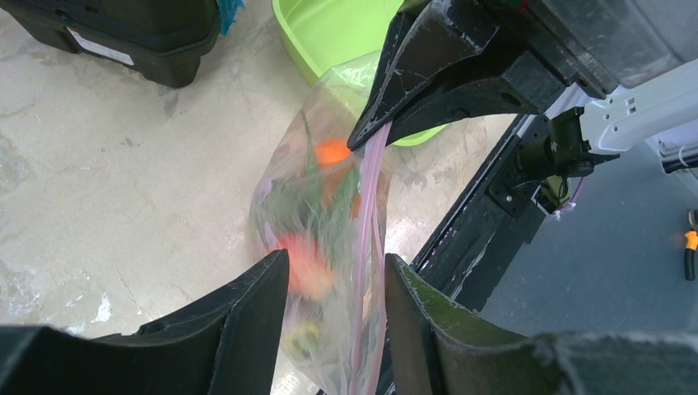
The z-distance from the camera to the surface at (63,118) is 15.8 inches.
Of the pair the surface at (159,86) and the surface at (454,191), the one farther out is the surface at (454,191).
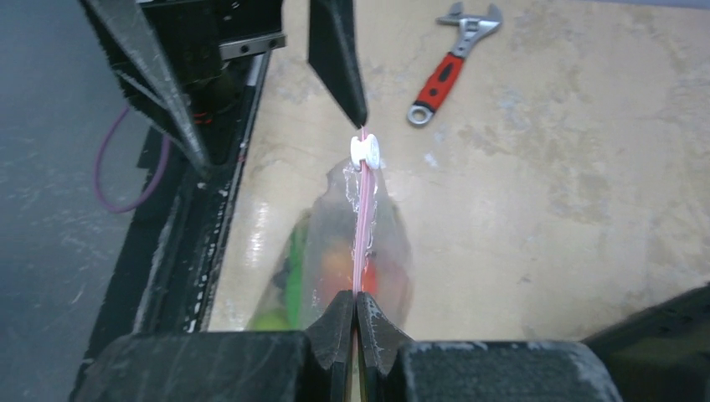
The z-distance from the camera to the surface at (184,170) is 18.9 inches.
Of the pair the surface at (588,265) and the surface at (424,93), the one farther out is the surface at (424,93).
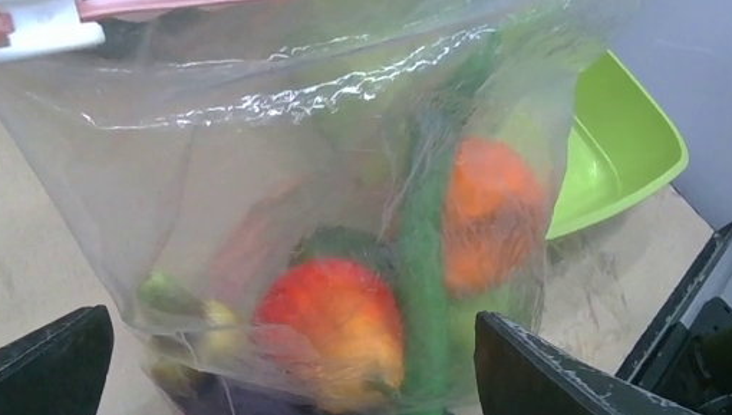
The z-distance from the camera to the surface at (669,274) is 24.0 inches.
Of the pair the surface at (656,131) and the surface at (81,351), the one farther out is the surface at (656,131).
